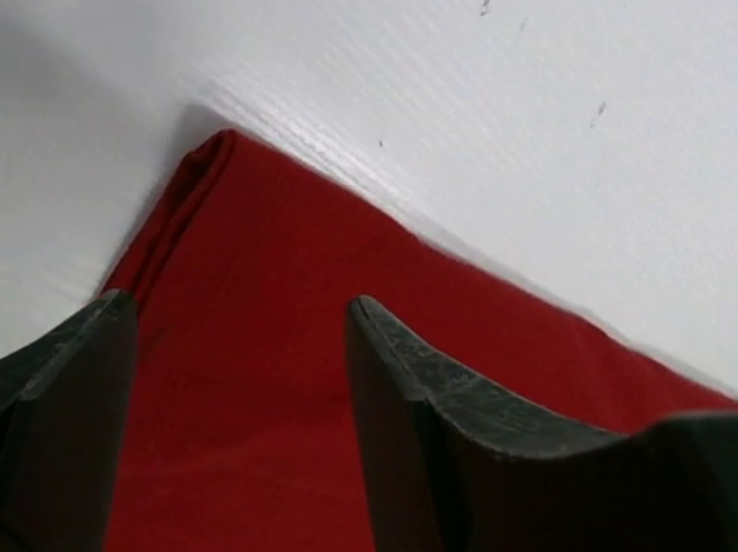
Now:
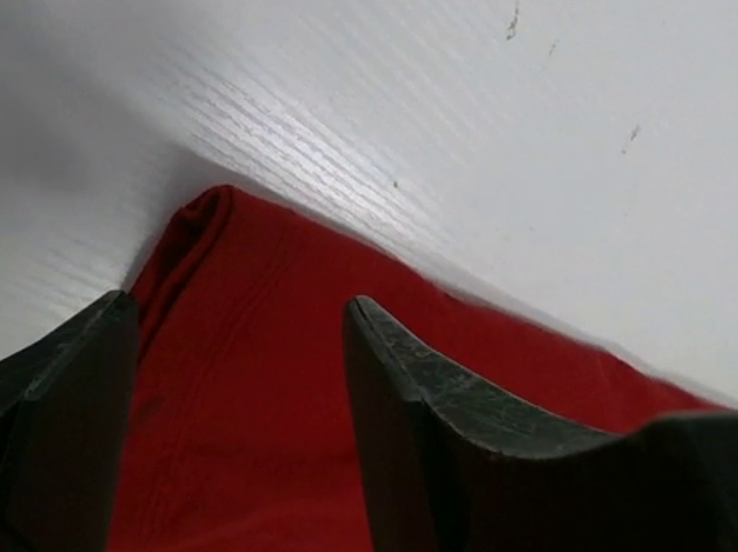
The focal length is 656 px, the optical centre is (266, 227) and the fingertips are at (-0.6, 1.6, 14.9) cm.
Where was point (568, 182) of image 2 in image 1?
[540, 150]
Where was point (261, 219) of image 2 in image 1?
[259, 162]
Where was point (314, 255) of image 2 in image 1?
[306, 200]
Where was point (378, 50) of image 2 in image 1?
[364, 20]
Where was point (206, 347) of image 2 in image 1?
[209, 280]
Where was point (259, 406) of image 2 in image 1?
[257, 339]
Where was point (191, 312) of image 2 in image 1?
[195, 247]
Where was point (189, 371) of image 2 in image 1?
[193, 302]
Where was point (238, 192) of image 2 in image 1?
[240, 136]
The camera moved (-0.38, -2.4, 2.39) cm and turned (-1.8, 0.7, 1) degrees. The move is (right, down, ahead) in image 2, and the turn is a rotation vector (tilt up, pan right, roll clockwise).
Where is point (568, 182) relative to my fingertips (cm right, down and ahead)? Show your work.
In image 1: (540, 150)
Lens distortion: small
With the camera's turn undone = (540, 150) rotated by (1.8, -0.7, -1) degrees = (530, 125)
Shift in y = 125 - 182 = -57 px
Pixels from centre = 125 - 227 = -102 px
Depth = (focal length · move down - pixels from centre · move ahead) / shift = (656 · (-2.4) - (-102) · 2.39) / (-57) = (-1574.4 - (-243.78)) / (-57) = -1330.62 / (-57) = 23.3 cm
Right of the camera = (x - centre x) · depth / focal length = (568 - 266) · 23.3 / 656 = 10.7 cm
Down from the camera = (y - centre y) · depth / focal length = (182 - 227) · 23.3 / 656 = -1.6 cm
Offset = (right, down, depth) - fingertips = (10.7, -1.6, 23.3) - (-0.6, 1.6, 14.9) = (11.3, -3.2, 8.4) cm
Between the fingers? no
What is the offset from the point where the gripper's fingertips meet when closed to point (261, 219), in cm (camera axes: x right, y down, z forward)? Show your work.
In image 1: (259, 162)
Lens distortion: small
With the camera's turn undone = (259, 162) rotated by (1.8, -0.7, -1) degrees = (250, 141)
Shift in y = 141 - 219 = -78 px
Pixels from centre = 141 - 227 = -86 px
Depth = (focal length · move down - pixels from centre · move ahead) / shift = (656 · (-2.4) - (-86) · 2.39) / (-78) = (-1574.4 - (-205.54)) / (-78) = -1368.86 / (-78) = 17.5 cm
Right of the camera = (x - centre x) · depth / focal length = (261 - 266) · 17.5 / 656 = -0.1 cm
Down from the camera = (y - centre y) · depth / focal length = (219 - 227) · 17.5 / 656 = -0.2 cm
Offset = (right, down, depth) - fingertips = (-0.1, -0.2, 17.5) - (-0.6, 1.6, 14.9) = (0.5, -1.8, 2.6) cm
Between the fingers? no
